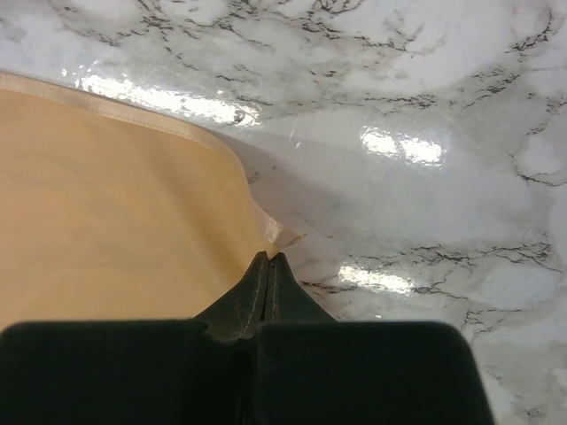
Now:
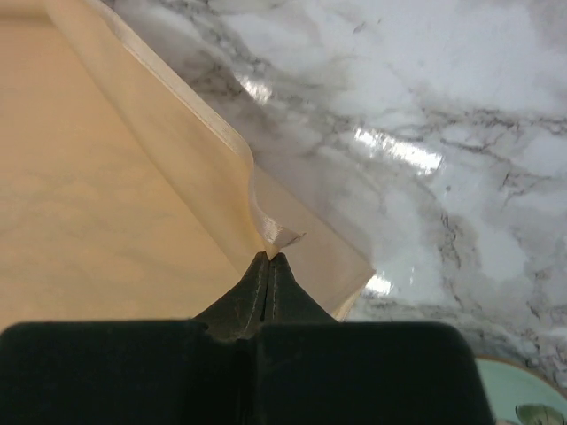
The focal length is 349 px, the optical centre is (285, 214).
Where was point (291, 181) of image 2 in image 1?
hidden
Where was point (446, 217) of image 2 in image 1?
hidden
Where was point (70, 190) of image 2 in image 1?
out of view
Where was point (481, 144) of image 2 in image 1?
[428, 284]
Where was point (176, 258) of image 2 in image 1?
out of view
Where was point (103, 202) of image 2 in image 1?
hidden
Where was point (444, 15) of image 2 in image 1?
[350, 150]
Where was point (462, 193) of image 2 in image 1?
hidden
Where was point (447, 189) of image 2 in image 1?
hidden
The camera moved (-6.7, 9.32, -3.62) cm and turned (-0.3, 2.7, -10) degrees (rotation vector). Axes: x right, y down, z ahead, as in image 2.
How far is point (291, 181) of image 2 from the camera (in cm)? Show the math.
Same point in image 1: hidden, so can't triangulate
Depth ≈ 24.6 cm
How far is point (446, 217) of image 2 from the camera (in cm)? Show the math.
Same point in image 1: hidden, so can't triangulate
Depth ≈ 23.9 cm
